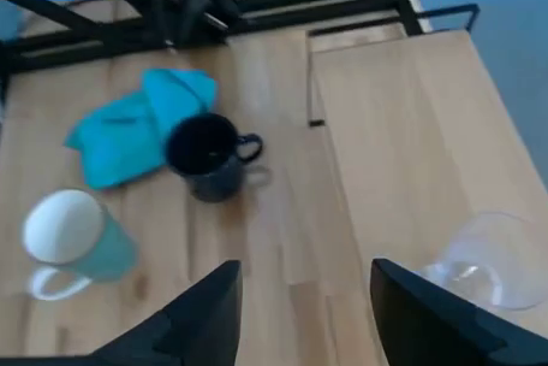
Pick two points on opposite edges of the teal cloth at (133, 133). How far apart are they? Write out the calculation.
Real span ~ 25.0 cm
Edge pixels: (83, 172), (207, 77)
Apparent span = sqrt((207 - 83)**2 + (172 - 77)**2) = 156 px
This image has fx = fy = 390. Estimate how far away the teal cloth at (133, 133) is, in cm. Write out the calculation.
Distance from the camera = focal length * real span / apparent span = 390 * 25.0 / 156 = 62.5 cm
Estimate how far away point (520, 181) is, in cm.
39.2
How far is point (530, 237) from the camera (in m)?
0.36
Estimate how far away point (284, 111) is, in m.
0.65
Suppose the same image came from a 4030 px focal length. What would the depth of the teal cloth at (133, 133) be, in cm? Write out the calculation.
Distance from the camera = focal length * real span / apparent span = 4030 * 25.0 / 156 = 645.8 cm
